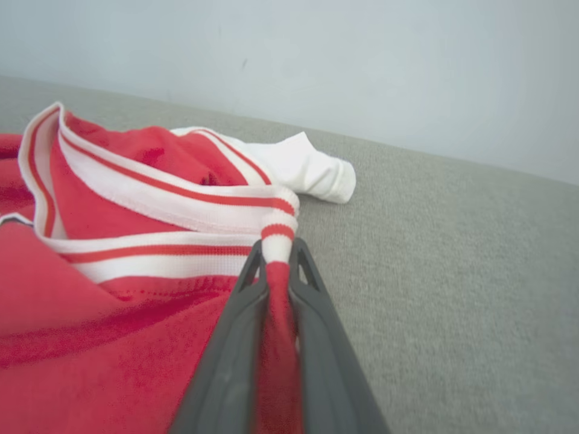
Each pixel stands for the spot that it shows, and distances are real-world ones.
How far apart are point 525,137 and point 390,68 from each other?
0.677 ft

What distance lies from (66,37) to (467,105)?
0.572m

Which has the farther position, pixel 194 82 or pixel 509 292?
pixel 194 82

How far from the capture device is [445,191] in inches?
9.72

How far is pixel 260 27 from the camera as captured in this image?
1.268 feet

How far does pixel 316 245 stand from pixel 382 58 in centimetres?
31.0

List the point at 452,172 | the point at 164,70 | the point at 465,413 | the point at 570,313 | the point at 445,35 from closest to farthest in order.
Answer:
the point at 465,413 → the point at 570,313 → the point at 452,172 → the point at 445,35 → the point at 164,70

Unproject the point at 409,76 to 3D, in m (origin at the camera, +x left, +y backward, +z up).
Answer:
(-0.154, -0.386, 0.178)

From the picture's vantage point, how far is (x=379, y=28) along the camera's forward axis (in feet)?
1.189

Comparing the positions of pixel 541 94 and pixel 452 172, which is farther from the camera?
pixel 541 94

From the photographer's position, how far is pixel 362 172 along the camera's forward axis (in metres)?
0.256

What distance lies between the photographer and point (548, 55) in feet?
1.117

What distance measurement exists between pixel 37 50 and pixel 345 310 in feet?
1.954

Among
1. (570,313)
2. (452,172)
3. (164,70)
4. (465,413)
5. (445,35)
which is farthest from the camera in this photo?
(164,70)

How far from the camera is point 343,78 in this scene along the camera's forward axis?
40.3cm

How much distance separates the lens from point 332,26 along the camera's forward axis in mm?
372

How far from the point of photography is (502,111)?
38.5cm

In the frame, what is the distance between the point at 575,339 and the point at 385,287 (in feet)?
0.352

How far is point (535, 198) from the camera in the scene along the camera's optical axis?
10.25 inches

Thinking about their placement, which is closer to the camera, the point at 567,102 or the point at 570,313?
the point at 570,313

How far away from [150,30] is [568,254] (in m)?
0.522

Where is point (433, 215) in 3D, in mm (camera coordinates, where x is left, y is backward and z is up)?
(-107, -216, 1)

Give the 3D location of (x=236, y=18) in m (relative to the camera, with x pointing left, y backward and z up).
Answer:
(0.066, -0.386, 0.249)
